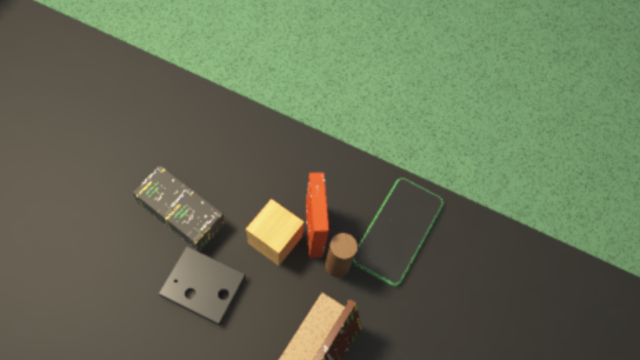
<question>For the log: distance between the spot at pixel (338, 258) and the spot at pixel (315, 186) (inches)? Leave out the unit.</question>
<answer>4</answer>
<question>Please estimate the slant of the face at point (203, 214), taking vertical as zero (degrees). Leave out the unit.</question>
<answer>90</answer>
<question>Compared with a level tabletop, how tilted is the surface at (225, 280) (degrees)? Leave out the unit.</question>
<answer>0</answer>
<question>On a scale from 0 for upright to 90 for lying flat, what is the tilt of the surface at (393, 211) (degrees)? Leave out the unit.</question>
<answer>90</answer>
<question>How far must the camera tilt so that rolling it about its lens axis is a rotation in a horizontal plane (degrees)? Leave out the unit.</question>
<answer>27</answer>
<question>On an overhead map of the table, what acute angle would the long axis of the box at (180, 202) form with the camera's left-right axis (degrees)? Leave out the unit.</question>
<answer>37</answer>
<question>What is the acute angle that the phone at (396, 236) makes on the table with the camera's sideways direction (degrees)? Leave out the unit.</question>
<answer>60</answer>
